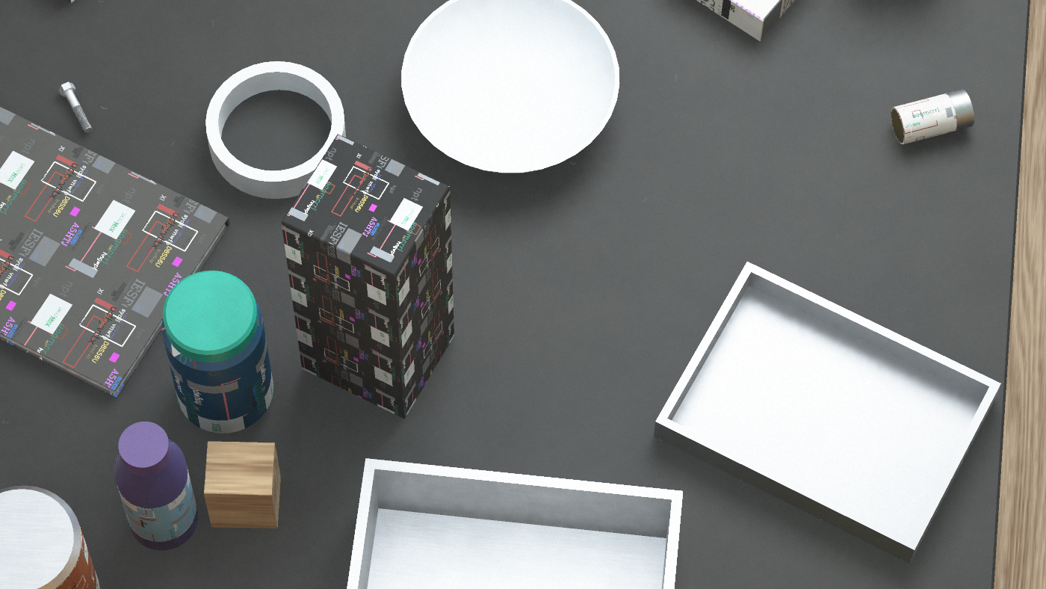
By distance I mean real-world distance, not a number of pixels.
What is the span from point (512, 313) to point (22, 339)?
31.9cm

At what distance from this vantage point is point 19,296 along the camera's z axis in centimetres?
191.0

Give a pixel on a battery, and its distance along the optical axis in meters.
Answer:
(932, 116), 1.961 meters

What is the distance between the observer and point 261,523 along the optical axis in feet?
6.053

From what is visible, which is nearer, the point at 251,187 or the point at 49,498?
the point at 49,498

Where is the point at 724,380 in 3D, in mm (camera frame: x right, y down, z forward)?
(130, 56, 1897)

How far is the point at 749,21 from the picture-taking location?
2.002 m

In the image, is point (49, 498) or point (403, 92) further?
point (403, 92)

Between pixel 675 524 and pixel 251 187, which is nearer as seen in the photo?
pixel 675 524

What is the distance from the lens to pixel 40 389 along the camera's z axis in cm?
189.4

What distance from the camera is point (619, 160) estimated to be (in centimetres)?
197.2

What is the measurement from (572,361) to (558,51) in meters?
0.229

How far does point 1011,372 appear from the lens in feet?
9.670

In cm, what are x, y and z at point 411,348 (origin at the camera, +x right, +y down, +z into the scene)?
(-6.9, 3.4, 181.8)

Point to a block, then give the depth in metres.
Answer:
(242, 484), 1.806 metres

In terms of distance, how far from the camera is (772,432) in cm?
188.1

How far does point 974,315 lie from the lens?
6.309ft

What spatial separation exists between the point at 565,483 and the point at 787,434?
0.169 meters

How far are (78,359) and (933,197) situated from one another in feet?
1.887
